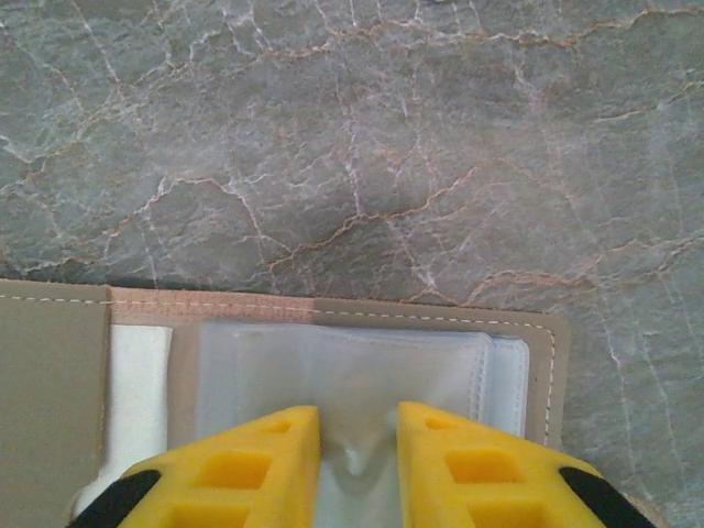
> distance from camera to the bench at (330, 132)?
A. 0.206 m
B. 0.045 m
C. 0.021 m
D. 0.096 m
D
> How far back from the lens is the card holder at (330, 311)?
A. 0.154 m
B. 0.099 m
B
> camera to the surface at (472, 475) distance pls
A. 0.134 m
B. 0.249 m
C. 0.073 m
C
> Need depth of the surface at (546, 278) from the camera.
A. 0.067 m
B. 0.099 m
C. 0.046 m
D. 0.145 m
B
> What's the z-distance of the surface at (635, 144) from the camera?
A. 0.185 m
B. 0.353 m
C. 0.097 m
C
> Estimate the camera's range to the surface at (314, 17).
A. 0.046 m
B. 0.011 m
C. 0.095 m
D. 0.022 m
C
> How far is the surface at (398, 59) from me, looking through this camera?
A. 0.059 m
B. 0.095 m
B
